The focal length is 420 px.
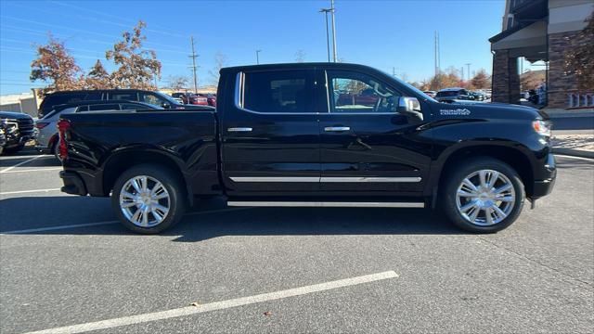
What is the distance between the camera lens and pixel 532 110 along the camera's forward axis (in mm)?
4770

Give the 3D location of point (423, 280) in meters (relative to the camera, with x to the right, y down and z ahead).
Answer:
(1.10, 0.99, 3.66)

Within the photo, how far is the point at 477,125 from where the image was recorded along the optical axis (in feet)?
15.3

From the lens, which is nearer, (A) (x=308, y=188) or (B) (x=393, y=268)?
(B) (x=393, y=268)

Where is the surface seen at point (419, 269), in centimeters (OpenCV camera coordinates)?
(114, 95, 390)

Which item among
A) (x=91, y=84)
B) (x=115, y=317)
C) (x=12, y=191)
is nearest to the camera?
(x=115, y=317)

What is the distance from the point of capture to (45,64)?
23422 millimetres

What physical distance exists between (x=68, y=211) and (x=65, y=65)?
2113 cm

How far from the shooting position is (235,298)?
11.3 feet

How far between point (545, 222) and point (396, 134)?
2264 mm

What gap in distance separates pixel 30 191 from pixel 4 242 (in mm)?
3312

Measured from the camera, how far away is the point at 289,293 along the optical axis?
138 inches

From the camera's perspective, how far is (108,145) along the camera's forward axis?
5.07 meters

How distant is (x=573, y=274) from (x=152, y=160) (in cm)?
463

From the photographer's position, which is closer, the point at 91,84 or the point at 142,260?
the point at 142,260

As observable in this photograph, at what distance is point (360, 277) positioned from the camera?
3748mm

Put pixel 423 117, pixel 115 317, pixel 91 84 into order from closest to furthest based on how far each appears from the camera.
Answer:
pixel 115 317, pixel 423 117, pixel 91 84

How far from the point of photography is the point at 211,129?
4934 mm

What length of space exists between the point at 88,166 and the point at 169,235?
1313 mm

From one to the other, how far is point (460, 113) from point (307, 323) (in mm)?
2950

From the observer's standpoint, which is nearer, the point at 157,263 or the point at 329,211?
the point at 157,263

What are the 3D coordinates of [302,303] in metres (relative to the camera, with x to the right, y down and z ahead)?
(0.04, 1.07, 3.31)

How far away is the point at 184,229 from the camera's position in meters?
5.32
